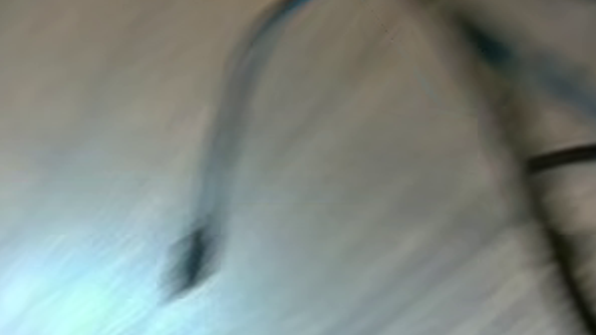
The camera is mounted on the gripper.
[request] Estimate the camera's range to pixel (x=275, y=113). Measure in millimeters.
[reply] 243 mm
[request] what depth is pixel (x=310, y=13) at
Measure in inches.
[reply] 9.1 in
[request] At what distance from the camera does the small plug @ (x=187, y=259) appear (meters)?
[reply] 0.270 m
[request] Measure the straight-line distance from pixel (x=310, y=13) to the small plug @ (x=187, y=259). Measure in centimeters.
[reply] 11.2 cm
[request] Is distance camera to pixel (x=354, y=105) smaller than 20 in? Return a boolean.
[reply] true
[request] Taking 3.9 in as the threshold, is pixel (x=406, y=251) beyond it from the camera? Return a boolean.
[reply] true
